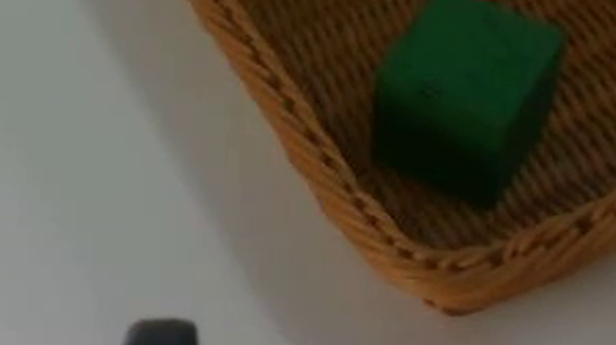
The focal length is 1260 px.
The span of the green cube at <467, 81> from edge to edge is 63 mm.
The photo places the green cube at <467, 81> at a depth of 425 mm.
